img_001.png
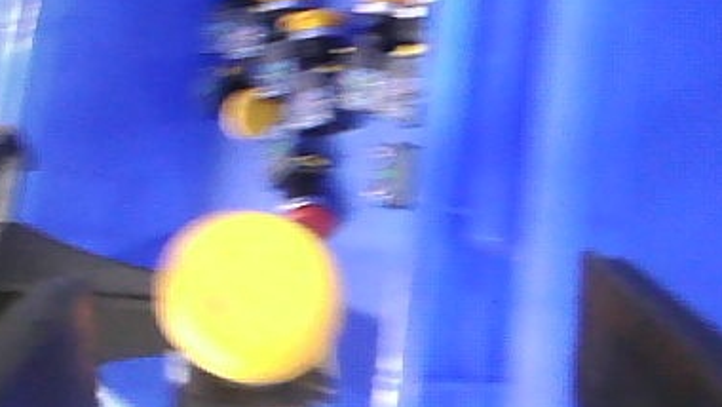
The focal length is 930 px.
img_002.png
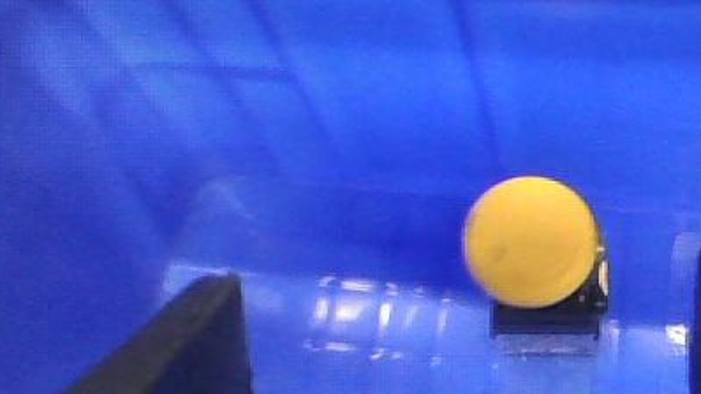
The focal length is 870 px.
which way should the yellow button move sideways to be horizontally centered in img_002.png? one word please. left
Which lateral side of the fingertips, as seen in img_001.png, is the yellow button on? left
